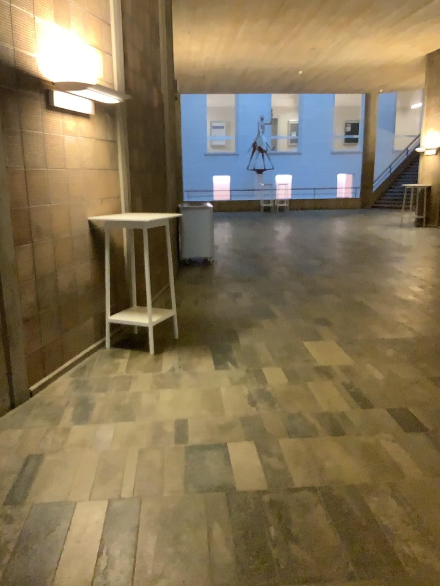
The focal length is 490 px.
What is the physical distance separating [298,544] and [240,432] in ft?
3.07

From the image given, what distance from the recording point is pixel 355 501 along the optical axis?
2318 millimetres

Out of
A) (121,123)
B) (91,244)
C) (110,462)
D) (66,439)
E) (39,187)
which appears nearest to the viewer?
(110,462)

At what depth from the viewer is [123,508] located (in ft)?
7.49

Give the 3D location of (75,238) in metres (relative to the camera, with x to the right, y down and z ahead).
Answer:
(-1.15, -0.39, 3.97)

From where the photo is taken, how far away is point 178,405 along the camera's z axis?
3.31 metres

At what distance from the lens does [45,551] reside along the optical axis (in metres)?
2.03

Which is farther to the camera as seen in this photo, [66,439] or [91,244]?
[91,244]

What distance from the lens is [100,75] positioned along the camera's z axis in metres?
4.27

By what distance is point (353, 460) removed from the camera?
2650 mm

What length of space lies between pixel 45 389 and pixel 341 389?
2107mm

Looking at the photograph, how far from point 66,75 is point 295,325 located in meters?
3.01

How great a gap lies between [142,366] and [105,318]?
675 millimetres

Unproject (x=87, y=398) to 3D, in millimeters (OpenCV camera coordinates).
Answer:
(-911, 772, 3410)

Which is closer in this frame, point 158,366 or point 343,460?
point 343,460

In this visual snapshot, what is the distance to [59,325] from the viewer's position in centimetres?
379

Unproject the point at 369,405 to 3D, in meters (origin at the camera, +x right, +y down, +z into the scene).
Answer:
(0.99, 0.78, 3.26)

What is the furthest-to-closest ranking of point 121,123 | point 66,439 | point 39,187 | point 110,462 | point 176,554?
point 121,123
point 39,187
point 66,439
point 110,462
point 176,554

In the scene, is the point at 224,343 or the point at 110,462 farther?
the point at 224,343

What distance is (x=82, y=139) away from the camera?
13.1 feet

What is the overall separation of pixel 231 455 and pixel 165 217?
2317 millimetres

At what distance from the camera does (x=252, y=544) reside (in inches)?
81.1

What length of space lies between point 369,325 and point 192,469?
2871 mm
